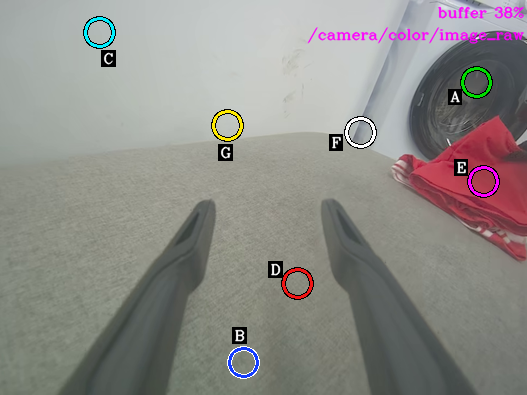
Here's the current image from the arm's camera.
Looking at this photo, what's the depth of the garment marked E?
12.9 inches
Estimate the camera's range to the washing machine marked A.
34.9 inches
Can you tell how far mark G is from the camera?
25.5 inches
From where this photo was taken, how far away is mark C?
15.5 inches
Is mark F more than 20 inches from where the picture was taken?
yes
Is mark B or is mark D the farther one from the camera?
mark D
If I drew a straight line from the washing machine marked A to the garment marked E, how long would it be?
32.6 inches
